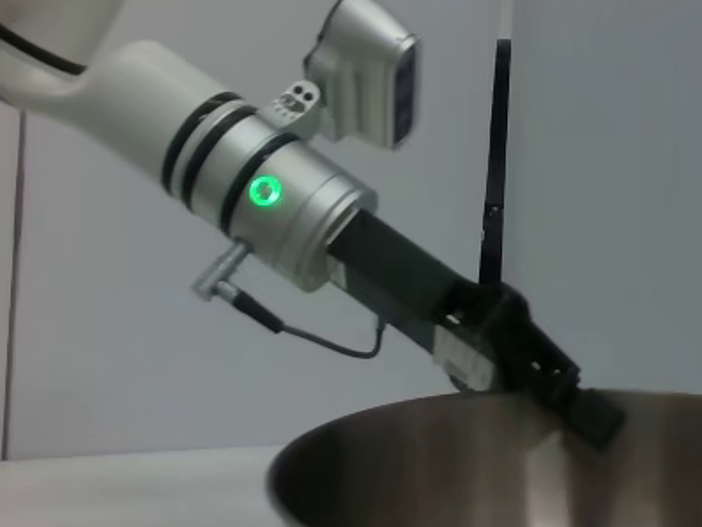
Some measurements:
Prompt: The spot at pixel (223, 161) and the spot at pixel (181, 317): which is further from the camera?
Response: spot at pixel (181, 317)

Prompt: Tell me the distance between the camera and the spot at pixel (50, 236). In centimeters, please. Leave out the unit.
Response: 79.2

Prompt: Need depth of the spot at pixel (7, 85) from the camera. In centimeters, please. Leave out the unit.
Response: 49.4

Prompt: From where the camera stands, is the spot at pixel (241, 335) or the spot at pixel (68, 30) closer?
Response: spot at pixel (68, 30)

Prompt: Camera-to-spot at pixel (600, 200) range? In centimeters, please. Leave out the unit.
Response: 88.2

